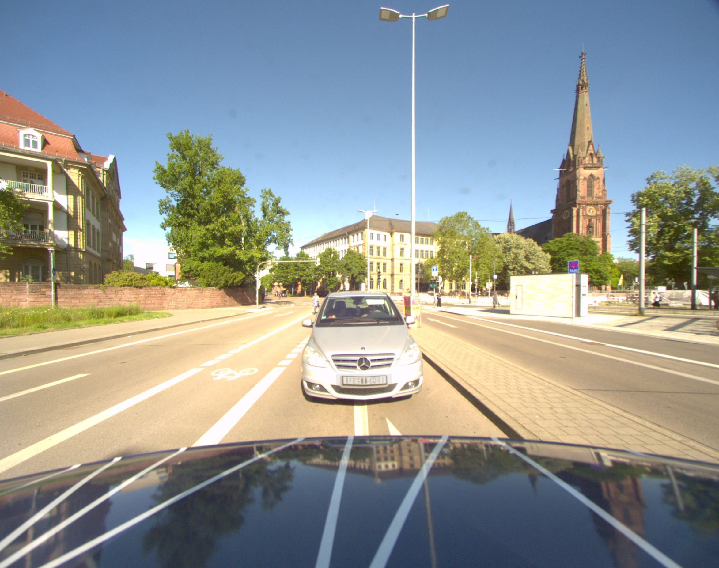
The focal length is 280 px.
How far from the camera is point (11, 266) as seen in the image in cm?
2625

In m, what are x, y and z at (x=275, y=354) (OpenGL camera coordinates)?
(-2.40, -2.02, -7.76)

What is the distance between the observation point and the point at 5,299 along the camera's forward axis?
17.9 meters

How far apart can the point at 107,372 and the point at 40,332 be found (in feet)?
27.7

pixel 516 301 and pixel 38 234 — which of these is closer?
pixel 516 301

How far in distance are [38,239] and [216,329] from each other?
28.7 metres

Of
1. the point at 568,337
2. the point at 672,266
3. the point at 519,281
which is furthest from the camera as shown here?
the point at 672,266

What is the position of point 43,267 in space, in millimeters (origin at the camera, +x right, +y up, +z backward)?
(-32596, 1648, -27873)

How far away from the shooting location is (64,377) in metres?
5.78

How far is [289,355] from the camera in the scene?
25.4 ft

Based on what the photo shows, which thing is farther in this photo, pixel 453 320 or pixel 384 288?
pixel 384 288

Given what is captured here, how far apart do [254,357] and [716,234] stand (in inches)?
2207

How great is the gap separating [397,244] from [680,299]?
179 ft

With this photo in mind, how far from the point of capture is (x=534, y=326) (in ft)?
47.1

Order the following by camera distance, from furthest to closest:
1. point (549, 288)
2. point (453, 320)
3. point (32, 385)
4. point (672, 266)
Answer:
point (672, 266) → point (549, 288) → point (453, 320) → point (32, 385)

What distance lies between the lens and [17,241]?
2477 cm

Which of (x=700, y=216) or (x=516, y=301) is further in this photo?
(x=700, y=216)

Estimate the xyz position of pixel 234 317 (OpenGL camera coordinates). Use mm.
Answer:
(-9852, -2630, -21456)

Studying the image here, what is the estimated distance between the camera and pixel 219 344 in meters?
9.50

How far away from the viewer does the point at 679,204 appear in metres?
46.3

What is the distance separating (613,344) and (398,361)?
392 inches

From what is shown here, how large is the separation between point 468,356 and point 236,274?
99.0ft

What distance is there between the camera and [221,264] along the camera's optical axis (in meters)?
31.2
